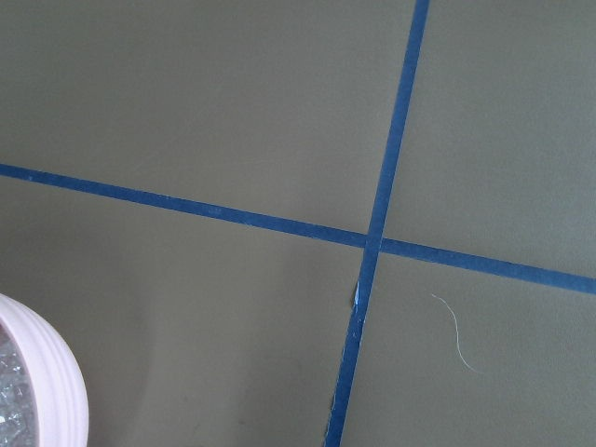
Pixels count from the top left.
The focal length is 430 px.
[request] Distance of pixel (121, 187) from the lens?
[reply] 346 mm
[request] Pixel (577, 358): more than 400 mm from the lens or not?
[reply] No
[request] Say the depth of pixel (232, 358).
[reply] 306 mm
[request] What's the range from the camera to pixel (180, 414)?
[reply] 304 mm
